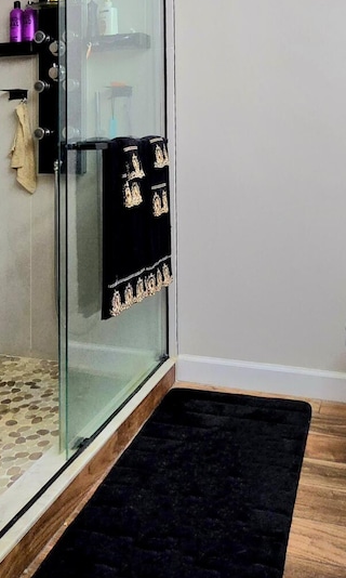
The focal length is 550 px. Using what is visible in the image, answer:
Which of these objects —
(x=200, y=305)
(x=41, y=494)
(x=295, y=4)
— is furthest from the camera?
(x=200, y=305)

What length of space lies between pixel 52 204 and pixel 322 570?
1912 mm

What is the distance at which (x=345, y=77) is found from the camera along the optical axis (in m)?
2.13

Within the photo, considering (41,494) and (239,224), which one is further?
(239,224)

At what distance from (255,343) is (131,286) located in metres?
0.72

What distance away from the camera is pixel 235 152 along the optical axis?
93.2 inches

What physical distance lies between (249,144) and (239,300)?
2.30 feet

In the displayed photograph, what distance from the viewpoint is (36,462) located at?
75.7 inches

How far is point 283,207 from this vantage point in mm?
2338

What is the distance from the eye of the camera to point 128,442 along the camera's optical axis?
2201 mm

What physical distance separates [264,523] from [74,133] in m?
1.33

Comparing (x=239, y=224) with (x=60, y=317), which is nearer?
(x=60, y=317)

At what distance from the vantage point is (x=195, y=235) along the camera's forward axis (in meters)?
2.52

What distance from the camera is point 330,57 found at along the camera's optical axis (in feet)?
6.99

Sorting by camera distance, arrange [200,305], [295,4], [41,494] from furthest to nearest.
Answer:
[200,305]
[295,4]
[41,494]

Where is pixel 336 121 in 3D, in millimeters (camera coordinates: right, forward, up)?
(688, 2179, 701)

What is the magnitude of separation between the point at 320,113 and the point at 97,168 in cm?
97

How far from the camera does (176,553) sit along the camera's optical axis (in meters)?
1.64

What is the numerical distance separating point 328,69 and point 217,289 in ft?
3.55

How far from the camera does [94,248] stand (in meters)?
1.99

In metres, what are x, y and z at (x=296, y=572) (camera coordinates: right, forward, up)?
(0.33, 1.56, -0.72)

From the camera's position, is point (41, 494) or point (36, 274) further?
point (36, 274)

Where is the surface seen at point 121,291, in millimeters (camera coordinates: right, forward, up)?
(-180, 2041, 2)
